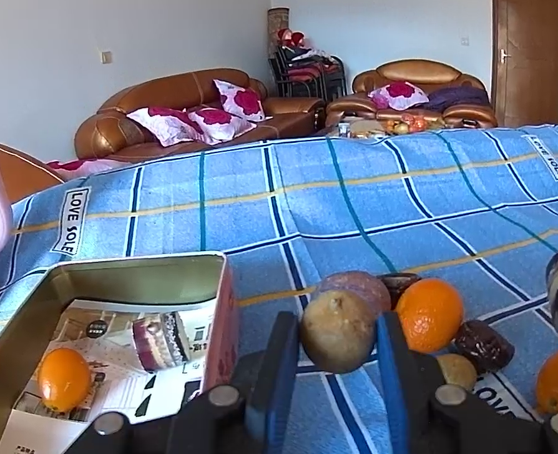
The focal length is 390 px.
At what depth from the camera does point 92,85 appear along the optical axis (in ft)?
7.54

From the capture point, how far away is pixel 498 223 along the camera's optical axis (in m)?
0.34

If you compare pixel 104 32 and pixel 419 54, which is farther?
pixel 419 54

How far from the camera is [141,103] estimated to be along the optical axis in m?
2.41

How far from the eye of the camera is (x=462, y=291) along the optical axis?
25.9 centimetres

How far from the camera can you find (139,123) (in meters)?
2.22

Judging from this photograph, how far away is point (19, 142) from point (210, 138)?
1254mm

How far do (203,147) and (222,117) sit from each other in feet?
1.77

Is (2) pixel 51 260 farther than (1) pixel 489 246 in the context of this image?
Yes

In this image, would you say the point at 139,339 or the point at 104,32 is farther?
the point at 104,32

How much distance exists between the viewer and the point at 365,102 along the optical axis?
3.24 m

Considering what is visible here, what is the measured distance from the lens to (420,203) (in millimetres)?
397

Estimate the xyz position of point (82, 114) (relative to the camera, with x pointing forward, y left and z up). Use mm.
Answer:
(2278, 1365, 746)

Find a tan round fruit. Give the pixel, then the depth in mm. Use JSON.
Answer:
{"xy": [337, 331], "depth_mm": 110}

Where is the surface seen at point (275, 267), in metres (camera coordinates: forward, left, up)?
(0.318, 0.003, -0.034)

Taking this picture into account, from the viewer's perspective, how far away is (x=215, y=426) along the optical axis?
0.07 metres

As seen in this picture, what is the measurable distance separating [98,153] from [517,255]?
2.33 m

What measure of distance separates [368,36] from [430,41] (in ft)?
2.25
